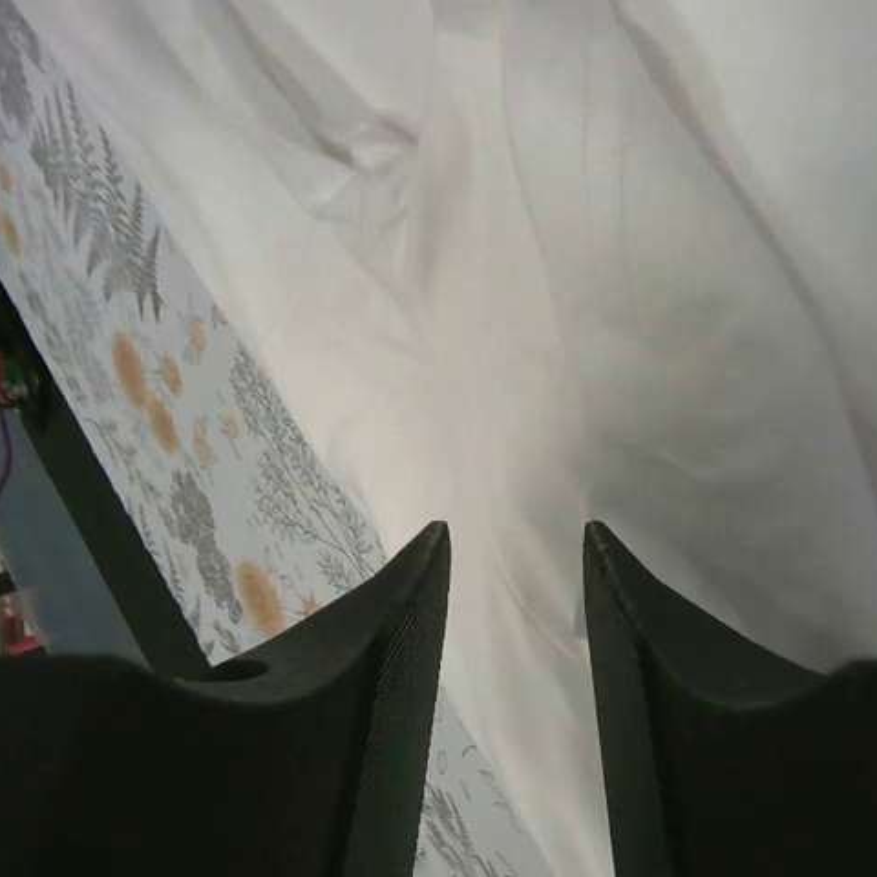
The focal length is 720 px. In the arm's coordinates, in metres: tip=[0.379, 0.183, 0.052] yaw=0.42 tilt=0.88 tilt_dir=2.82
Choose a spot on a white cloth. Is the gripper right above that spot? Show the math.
White cloth: at (722, 278)
Where the gripper would land: (587, 503)
Offset right in the picture ~ 0.029 m
Offset up in the picture ~ 0.053 m
Picture right, in the arm's axes = (cos(yaw), sin(yaw)) = (cos(0.42), sin(0.42)) = (0.913, 0.408)
Picture up, in the arm's axes = (-sin(yaw), cos(yaw)) = (-0.408, 0.913)
Move = offset right * picture right + offset up * picture up = 0.029 * (0.913, 0.408) + 0.053 * (-0.408, 0.913) = (0.005, 0.060) m
Goal = tip + move = (0.379, 0.183) + (0.005, 0.060) = (0.384, 0.243) m
Length of the move = sqrt(0.005**2 + 0.060**2) = 0.060 m
Lined up (within 0.02 m)? 0.060 >= 0.02, so no
